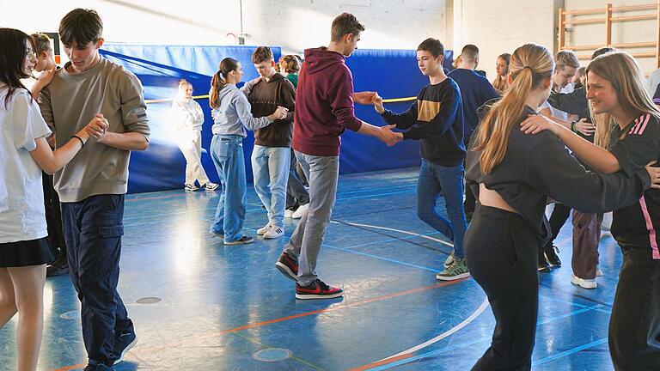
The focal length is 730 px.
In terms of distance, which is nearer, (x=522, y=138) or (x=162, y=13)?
(x=522, y=138)

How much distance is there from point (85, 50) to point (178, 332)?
6.22 ft

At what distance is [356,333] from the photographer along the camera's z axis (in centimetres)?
447

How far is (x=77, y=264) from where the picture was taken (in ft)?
12.2

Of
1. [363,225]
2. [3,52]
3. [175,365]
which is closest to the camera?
[3,52]

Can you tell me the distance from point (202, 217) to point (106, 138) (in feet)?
17.1

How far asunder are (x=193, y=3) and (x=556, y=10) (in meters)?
7.32

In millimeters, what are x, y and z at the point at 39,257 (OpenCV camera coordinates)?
(-1263, 311, 3148)

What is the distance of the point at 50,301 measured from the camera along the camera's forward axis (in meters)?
5.28

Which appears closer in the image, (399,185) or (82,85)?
(82,85)

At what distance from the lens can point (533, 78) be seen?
2.80 metres

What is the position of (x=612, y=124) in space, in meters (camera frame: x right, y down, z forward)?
(1.17, -0.26, 3.01)

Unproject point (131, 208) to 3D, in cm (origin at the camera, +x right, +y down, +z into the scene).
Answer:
(-258, 30, 945)

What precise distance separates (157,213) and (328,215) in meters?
4.44

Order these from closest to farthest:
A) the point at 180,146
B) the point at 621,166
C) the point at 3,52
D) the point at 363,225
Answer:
the point at 621,166 → the point at 3,52 → the point at 363,225 → the point at 180,146

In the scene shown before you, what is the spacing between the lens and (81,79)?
11.8 feet

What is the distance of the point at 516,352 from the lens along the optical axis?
276cm

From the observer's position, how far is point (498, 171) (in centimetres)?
272

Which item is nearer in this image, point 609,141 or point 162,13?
point 609,141

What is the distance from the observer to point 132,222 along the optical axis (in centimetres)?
835

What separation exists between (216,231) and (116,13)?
568cm

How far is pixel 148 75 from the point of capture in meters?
10.8

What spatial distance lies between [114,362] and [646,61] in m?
12.4
